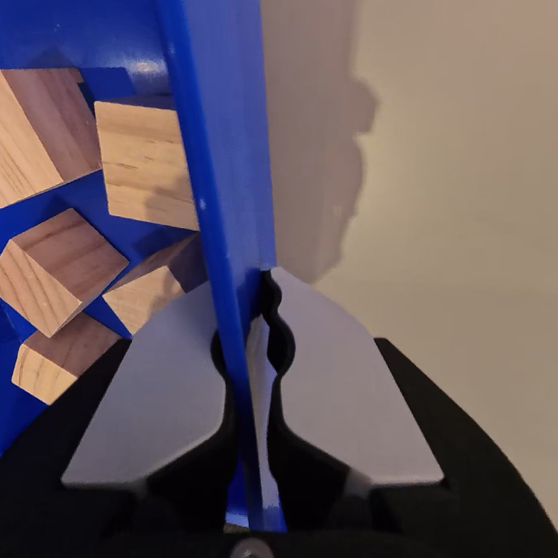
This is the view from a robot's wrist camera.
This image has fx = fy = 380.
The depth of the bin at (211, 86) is 7 cm.
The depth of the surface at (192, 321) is 10 cm.
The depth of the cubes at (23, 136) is 13 cm.
